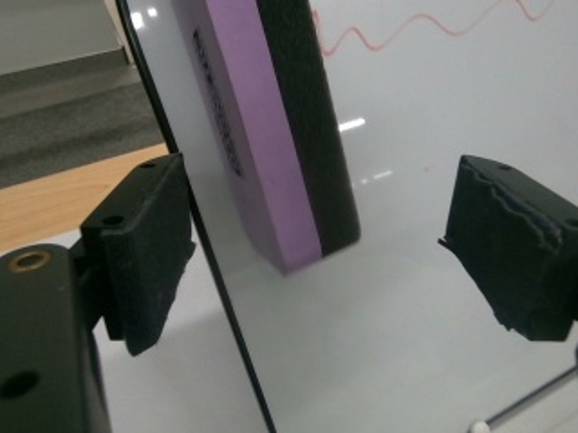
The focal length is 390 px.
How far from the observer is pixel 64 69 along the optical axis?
151.0cm

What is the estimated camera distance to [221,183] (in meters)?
0.16

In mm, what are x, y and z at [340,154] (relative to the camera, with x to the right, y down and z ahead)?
(16, -19, 118)

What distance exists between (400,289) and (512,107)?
0.11m

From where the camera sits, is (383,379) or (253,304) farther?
(383,379)

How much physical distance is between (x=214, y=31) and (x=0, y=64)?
1.71 metres

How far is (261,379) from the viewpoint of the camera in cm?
18.0

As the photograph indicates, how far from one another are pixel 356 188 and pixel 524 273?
0.10 meters

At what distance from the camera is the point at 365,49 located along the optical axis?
16.8cm

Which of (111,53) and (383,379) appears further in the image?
(111,53)

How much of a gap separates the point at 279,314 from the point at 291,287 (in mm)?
14

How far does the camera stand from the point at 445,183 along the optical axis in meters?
0.20

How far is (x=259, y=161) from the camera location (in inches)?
4.41

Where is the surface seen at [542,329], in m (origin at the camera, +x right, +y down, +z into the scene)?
(0.054, 0.024, 0.082)

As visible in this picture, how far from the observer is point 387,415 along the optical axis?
21.1cm

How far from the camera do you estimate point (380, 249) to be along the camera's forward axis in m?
0.19

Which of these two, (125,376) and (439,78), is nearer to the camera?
(439,78)

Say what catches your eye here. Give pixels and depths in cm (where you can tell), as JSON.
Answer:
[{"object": "red squiggle", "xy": [419, 15]}, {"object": "eraser", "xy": [275, 116], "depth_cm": 11.0}]
